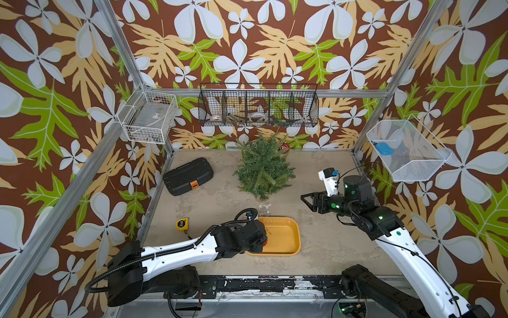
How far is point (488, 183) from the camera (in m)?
0.547
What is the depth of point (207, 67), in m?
0.873
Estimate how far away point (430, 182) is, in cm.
73.3
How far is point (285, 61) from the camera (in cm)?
84.8
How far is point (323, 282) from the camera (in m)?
0.769
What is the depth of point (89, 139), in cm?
63.8
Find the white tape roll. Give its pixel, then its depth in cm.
(258, 116), 100.2 cm
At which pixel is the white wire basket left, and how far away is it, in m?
(147, 117), 0.872 m
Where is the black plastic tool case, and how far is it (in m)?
(182, 178), 1.024 m
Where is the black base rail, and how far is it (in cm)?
(220, 286), 75.5 cm
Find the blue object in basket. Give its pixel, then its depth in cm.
(385, 149), 87.0 cm
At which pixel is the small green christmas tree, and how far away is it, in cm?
(263, 170), 77.3 cm
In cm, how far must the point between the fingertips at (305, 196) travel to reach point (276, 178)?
15.3
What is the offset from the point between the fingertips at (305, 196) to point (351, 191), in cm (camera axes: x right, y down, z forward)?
7.8, -3.7, -18.0
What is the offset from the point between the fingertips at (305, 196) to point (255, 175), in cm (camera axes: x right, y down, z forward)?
-18.5, -7.6, 4.9
